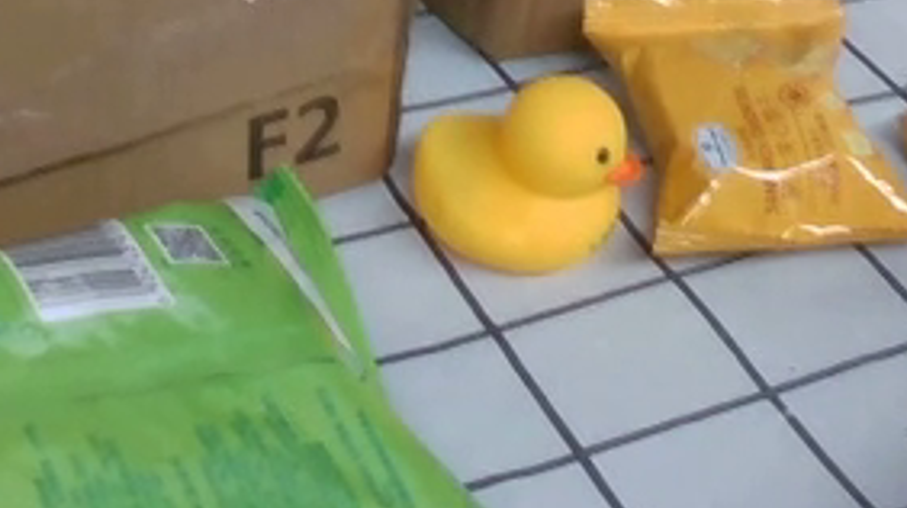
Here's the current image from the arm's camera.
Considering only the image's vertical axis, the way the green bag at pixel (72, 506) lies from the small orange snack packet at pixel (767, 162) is down.
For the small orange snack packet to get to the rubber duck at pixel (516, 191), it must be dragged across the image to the left.
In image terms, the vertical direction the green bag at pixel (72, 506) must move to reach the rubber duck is up.
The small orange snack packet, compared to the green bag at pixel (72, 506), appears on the right side in the image.
